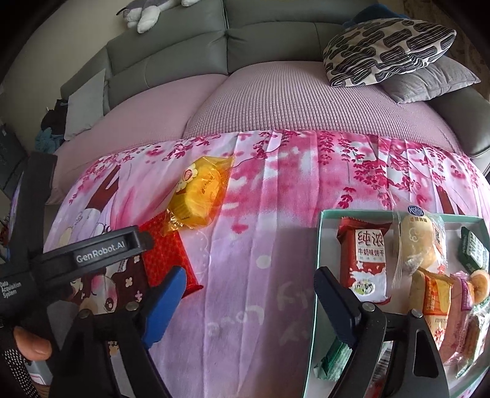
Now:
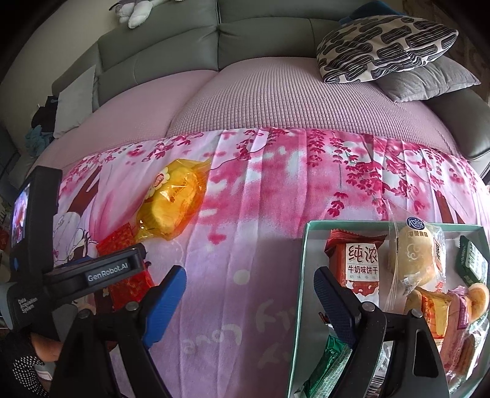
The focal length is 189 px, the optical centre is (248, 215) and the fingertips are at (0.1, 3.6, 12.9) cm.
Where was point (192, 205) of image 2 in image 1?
[218, 197]
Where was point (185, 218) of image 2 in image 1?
[213, 209]
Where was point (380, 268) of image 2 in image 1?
[386, 253]
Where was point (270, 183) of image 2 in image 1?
[286, 179]
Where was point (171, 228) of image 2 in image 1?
[203, 217]
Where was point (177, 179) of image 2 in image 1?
[204, 174]
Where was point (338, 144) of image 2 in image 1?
[345, 144]
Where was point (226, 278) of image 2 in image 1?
[249, 263]
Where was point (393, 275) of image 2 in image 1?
[398, 258]
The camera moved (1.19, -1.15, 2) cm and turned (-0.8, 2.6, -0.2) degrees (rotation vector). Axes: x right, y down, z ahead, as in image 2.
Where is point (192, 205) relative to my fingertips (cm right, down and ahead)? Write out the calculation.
Same point in image 1: (218, 197)
Lens distortion: too large to triangulate
Estimated depth ≈ 18.7 cm
Right of the camera ≈ -5.8 cm
Down from the camera ≈ -1.1 cm
From the fingertips = (right, down, depth) - fingertips = (-5.8, -1.1, 18.7) - (0.1, 3.6, 12.9) = (-5.9, -4.7, 5.8) cm
Between the fingers? no
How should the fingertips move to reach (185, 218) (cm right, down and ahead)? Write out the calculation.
Same point in image 1: (213, 209)
Lens distortion: too large to triangulate
Estimated depth ≈ 18.0 cm
Right of the camera ≈ -6.2 cm
Down from the camera ≈ 0.3 cm
From the fingertips = (right, down, depth) - fingertips = (-6.2, 0.3, 18.0) - (0.1, 3.6, 12.9) = (-6.3, -3.3, 5.1) cm
Between the fingers? no
